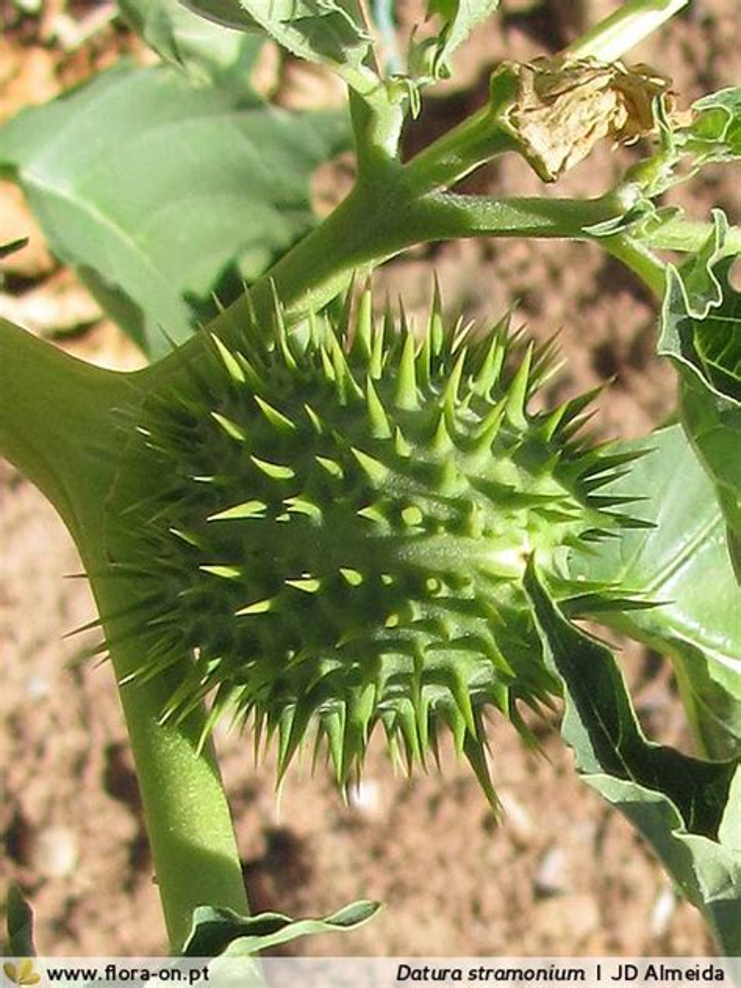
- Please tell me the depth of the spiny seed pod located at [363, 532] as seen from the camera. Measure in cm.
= 21.7
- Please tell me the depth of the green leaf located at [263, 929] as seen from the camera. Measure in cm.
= 20.5
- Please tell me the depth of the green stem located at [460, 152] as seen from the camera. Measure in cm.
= 22.3
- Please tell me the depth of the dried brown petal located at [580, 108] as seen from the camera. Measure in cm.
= 21.5
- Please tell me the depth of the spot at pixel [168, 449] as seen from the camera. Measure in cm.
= 22.7
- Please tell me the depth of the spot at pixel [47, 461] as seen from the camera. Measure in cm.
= 24.7
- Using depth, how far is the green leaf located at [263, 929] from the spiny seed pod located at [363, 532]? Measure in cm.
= 3.8
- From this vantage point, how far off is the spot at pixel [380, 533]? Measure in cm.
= 21.7
